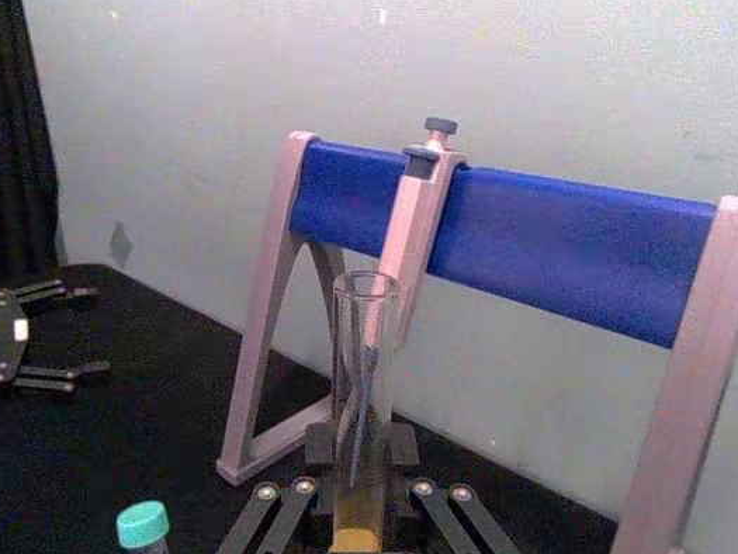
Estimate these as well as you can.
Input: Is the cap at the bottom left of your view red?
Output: No, it's turquoise.
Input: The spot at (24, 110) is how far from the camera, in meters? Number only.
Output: 0.860
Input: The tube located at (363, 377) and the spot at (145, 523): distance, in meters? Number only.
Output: 0.170
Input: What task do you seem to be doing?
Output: I seem to be handling a clear tube in a lab-style task, with a pipette hanging on a stand nearby.
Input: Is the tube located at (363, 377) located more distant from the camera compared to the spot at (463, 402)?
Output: No
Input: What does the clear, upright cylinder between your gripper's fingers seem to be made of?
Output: Clear glass or plastic.
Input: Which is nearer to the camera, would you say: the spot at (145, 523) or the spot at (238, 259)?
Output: spot at (145, 523)
